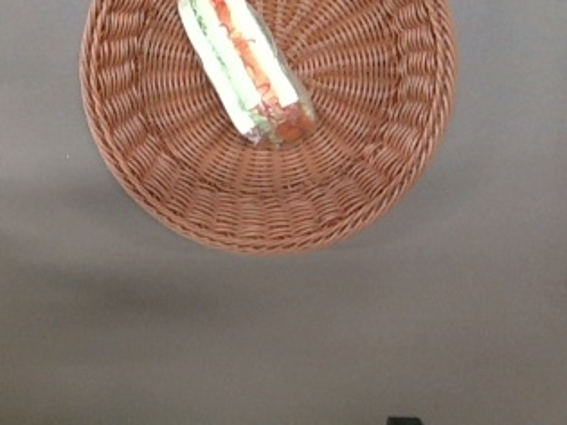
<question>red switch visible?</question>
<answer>No.</answer>
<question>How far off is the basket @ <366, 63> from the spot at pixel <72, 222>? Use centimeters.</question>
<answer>29.6 cm.</answer>
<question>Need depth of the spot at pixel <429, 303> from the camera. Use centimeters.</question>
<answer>66.3 cm.</answer>
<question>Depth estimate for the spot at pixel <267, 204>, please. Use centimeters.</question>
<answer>61.0 cm.</answer>
